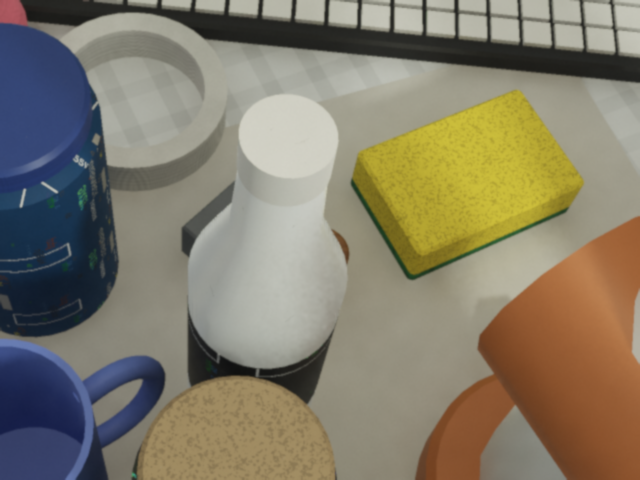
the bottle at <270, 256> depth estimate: 36.4 centimeters
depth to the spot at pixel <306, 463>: 37.2 centimeters
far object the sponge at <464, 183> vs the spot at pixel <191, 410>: the sponge at <464, 183>
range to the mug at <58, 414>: 48.3 centimeters
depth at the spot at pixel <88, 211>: 45.6 centimeters
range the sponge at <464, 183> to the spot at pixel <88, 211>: 20.3 centimeters
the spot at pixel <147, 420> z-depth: 51.9 centimeters
